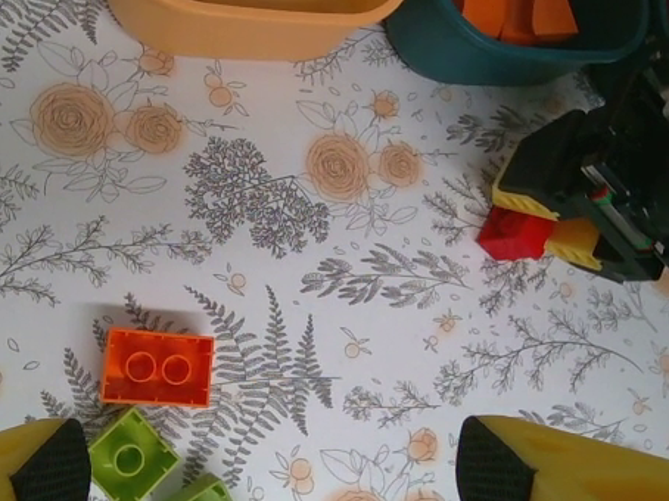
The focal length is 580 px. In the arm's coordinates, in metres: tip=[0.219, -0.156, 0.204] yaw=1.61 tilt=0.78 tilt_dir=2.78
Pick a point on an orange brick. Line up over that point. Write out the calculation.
Orange brick: at (156, 367)
Going straight down, the gripper lands at: (132, 407)
Error right in the image ≈ 0.011 m
Error up in the image ≈ 0.017 m
Image right, in the arm's axes = (cos(yaw), sin(yaw)) = (cos(1.61), sin(1.61)) = (-0.039, 0.999)
Image up, in the arm's axes = (-sin(yaw), cos(yaw)) = (-0.999, -0.039)
Move = error right * image right + error up * image up = 0.011 * (-0.039, 0.999) + 0.017 * (-0.999, -0.039) = (-0.017, 0.010) m
Goal = tip + move = (0.219, -0.156) + (-0.017, 0.010) = (0.202, -0.146) m
Length of the move = sqrt((-0.017)^2 + 0.010^2) = 0.01972 m
Lined up already (within 0.02 m)? 0.01972 < 0.02, so yes
